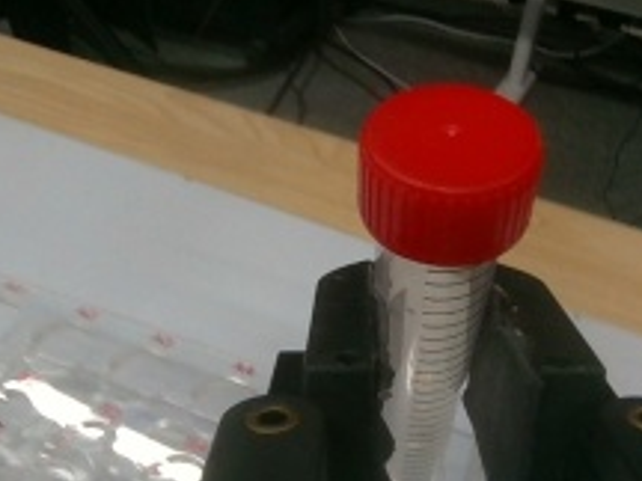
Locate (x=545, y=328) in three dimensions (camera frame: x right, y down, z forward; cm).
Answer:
(2.9, 1.1, 8.0)

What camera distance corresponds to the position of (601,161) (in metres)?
1.412

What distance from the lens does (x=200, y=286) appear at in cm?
28.5

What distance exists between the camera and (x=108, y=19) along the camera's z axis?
58.55 inches

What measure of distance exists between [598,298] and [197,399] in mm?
222

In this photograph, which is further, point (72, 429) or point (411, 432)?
point (72, 429)

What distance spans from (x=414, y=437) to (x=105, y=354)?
104 mm

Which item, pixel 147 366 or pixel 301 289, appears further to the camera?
pixel 301 289

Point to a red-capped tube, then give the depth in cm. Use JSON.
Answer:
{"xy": [444, 286], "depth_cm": 7.0}

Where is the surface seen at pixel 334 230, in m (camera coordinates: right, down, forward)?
(0.007, -0.005, 0.313)

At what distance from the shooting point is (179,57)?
1575 millimetres

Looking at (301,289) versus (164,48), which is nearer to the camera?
(301,289)

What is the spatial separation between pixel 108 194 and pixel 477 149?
0.296 metres

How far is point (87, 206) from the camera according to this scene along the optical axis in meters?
0.323

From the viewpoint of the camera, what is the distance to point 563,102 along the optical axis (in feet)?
5.227

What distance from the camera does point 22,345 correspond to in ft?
0.569

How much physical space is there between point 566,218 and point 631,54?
1.677 metres

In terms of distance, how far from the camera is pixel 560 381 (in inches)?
2.78
